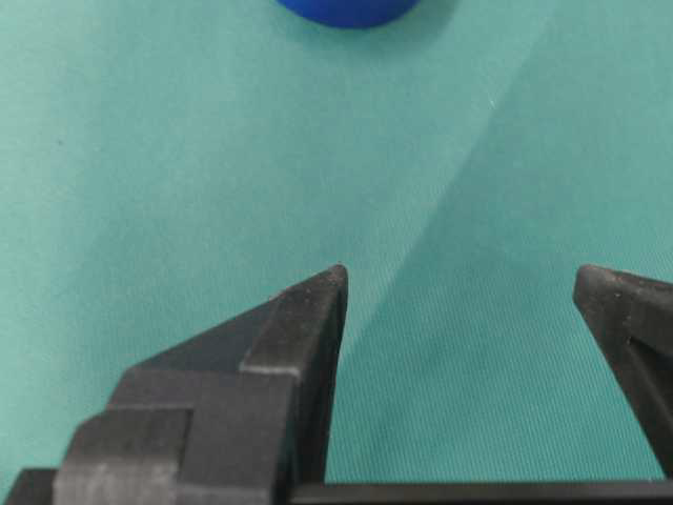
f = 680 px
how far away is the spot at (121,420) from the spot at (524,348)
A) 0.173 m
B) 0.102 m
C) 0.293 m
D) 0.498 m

A

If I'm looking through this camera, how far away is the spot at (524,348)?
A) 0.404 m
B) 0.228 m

B

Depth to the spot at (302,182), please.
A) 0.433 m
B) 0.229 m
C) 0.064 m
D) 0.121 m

B

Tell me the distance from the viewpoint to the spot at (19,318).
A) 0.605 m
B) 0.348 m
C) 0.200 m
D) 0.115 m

C

